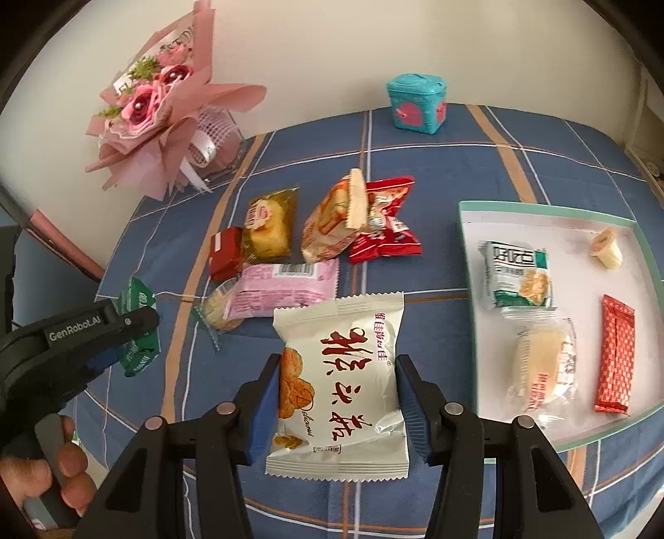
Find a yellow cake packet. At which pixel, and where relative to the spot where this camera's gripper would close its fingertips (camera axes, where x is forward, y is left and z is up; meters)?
(268,228), offset (0.126, 0.072, 0.102)

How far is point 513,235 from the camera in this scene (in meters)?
0.213

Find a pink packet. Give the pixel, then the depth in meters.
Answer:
[286, 286], 0.216 meters

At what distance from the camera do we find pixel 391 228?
218mm

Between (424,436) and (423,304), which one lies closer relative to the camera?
(424,436)

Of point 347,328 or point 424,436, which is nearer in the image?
point 424,436

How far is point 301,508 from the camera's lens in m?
0.157

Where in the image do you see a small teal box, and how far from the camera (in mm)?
(416,104), 278 mm

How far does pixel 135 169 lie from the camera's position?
0.255m

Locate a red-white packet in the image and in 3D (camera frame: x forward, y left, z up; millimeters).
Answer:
(385, 232), at (223, -44, 53)

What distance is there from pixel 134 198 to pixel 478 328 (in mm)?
901

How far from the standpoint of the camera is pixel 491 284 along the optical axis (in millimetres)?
180

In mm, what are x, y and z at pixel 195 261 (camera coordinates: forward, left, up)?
(322, 200, 43)

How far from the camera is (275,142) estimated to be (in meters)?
0.415

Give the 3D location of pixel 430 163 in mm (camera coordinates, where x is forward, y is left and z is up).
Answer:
(283, -120, 164)

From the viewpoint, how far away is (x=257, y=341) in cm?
24.0

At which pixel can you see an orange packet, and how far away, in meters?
[332,224], 0.204 meters

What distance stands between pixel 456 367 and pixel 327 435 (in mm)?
134

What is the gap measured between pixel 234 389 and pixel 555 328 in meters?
0.278

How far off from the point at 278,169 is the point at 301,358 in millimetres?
341

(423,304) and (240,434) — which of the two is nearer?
(240,434)

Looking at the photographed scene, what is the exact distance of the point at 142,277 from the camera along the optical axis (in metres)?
0.353

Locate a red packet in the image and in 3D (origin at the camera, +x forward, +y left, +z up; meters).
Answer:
[224, 253], at (0.277, 0.131, 0.044)
